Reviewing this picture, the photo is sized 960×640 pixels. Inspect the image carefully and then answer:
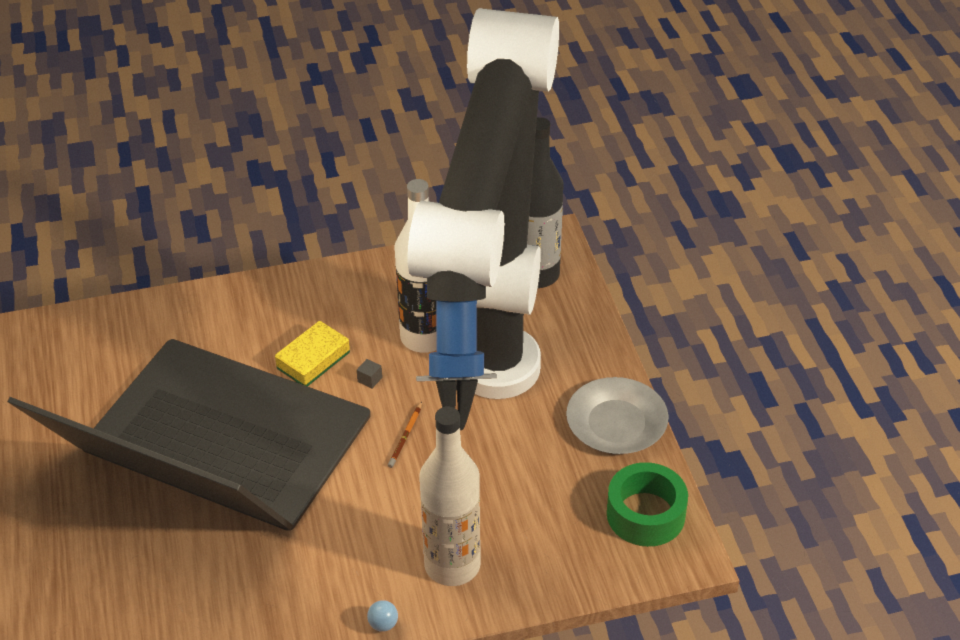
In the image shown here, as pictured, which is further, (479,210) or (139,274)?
(139,274)

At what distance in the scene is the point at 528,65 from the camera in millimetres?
2001

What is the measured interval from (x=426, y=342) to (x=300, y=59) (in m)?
1.762

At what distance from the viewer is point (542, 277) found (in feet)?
7.999

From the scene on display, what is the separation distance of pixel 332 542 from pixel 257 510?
0.125 meters

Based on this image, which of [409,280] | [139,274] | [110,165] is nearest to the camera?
[409,280]

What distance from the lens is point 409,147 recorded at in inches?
144.17

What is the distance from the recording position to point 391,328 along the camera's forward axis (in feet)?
7.852

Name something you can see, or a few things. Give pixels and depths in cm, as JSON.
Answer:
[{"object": "laptop", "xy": [221, 432], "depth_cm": 223.0}, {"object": "sponge", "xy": [312, 353], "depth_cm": 231.4}]

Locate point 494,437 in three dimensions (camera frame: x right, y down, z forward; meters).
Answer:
(0.021, 0.171, 2.235)

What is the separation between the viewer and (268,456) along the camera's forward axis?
7.206 feet

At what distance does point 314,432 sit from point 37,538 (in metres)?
0.409

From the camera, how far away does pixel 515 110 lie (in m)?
1.996

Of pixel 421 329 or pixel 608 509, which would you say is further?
pixel 421 329

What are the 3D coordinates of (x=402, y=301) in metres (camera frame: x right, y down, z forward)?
(-0.116, -0.028, 2.298)

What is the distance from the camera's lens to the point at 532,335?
2.380 meters

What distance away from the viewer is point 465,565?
202.8 cm

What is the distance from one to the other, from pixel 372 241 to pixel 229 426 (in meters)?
1.242
